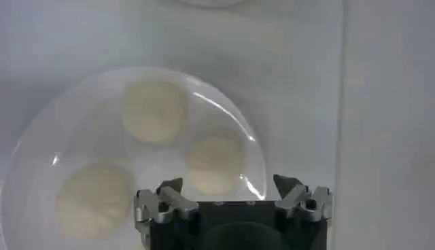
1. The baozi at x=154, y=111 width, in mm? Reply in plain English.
That'd be about 84 millimetres.
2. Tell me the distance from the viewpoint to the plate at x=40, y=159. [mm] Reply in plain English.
The depth is 259 millimetres.
